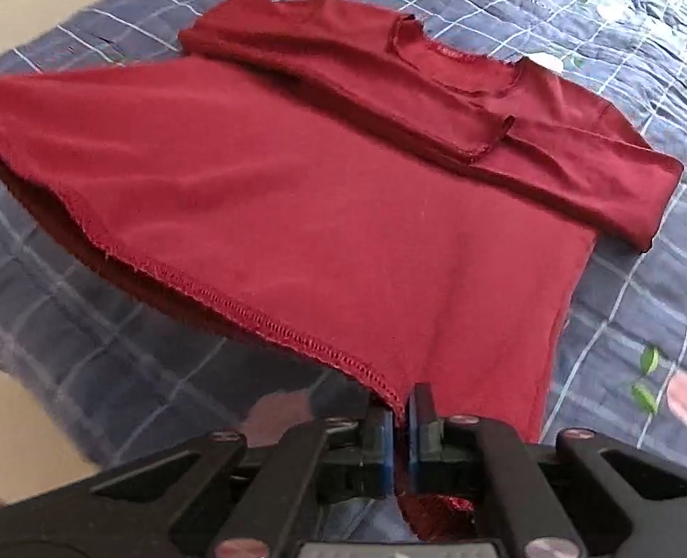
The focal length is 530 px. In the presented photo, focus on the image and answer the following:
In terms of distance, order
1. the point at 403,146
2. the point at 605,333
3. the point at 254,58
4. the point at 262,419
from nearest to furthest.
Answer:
the point at 262,419 → the point at 605,333 → the point at 403,146 → the point at 254,58

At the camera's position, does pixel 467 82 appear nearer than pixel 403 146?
No

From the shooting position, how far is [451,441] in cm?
10.0

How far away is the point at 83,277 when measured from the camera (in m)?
0.362

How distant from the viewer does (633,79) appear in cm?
55.4

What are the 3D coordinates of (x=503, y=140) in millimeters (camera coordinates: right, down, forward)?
(133, -117, 416)

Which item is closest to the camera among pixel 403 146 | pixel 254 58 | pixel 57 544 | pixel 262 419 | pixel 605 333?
pixel 57 544

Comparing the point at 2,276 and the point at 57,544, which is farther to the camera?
the point at 2,276

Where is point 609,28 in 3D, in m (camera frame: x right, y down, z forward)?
(0.388, -0.378, 0.650)

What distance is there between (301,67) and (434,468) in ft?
1.350

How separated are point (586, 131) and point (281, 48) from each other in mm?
293

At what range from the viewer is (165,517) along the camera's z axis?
0.064 m

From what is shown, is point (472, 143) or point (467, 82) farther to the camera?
point (467, 82)

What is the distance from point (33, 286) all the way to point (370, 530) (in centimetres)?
30.0

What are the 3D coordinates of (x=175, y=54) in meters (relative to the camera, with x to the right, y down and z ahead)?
(-0.189, -0.243, 0.520)

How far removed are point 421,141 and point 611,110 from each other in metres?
0.216

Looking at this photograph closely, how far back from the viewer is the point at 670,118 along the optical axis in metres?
0.520

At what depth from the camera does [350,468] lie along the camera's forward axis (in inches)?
3.71

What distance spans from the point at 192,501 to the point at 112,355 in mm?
295

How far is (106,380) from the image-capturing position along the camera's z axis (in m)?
0.321

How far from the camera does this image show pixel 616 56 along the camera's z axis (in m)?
0.592

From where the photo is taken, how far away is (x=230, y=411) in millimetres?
311

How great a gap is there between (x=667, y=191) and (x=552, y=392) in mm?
226
